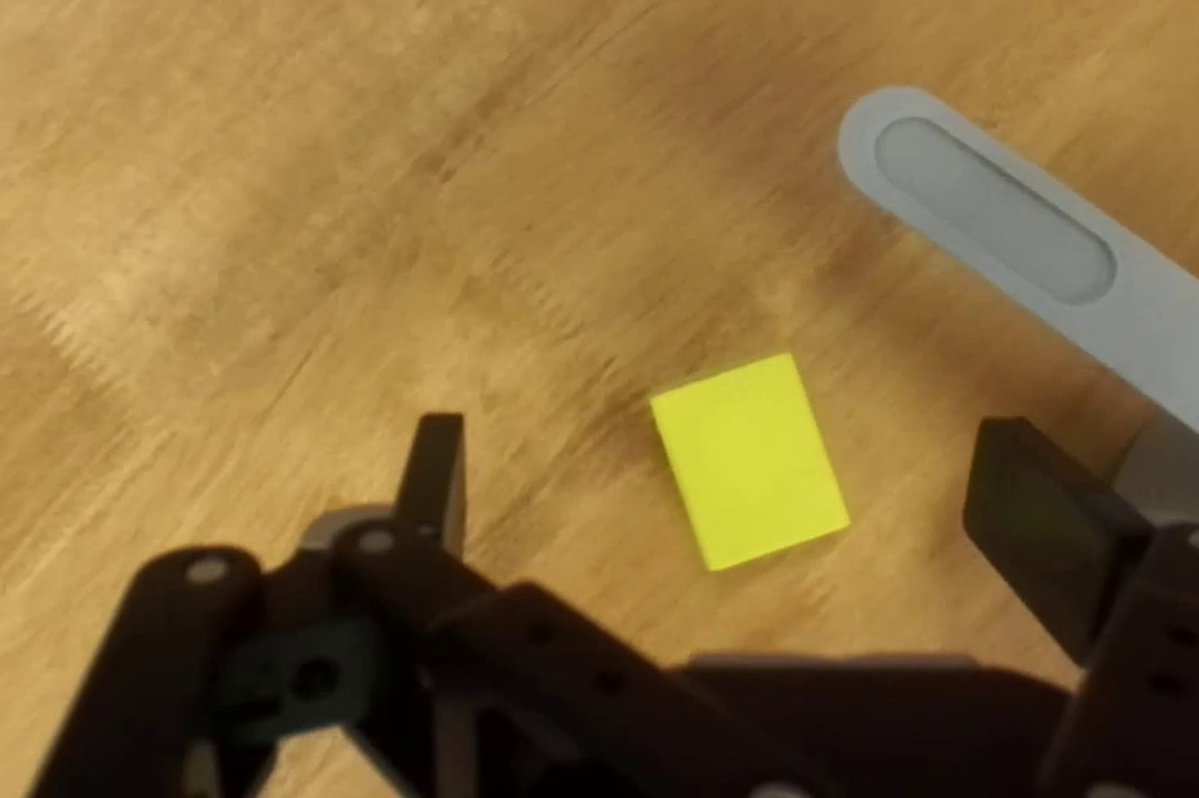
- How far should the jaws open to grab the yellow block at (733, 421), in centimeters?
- Roughly 2.7 centimeters.
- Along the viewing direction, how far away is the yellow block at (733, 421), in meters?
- Estimated at 0.175 meters.
